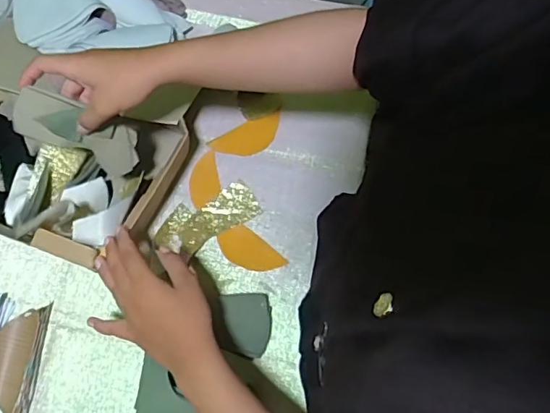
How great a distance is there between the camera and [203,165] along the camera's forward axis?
646mm

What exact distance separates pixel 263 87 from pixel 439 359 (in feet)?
0.950

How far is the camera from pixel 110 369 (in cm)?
58.6

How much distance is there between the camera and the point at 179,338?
44.2 centimetres

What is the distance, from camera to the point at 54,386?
0.567 m

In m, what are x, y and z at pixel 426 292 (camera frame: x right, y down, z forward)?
(0.077, 0.043, 0.276)

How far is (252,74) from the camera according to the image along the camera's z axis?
17.86 inches

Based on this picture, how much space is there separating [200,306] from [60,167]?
264 millimetres

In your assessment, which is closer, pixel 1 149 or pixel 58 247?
pixel 58 247

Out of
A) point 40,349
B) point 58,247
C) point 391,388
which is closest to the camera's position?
point 391,388

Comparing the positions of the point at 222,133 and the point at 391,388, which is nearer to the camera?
the point at 391,388

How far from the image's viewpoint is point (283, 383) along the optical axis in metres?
0.586

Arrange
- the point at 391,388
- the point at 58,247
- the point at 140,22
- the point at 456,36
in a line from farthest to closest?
the point at 140,22 > the point at 58,247 > the point at 456,36 > the point at 391,388

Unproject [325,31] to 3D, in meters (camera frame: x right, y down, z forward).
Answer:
(0.044, -0.154, 0.437)

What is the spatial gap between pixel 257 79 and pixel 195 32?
278mm

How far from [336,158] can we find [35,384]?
1.470 ft

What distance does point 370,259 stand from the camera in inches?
12.60

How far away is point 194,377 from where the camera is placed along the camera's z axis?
1.420ft

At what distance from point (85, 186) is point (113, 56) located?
202 millimetres

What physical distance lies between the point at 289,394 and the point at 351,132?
1.060 feet

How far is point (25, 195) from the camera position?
579 mm

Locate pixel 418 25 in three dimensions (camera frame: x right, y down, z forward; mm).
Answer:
(108, -138, 387)
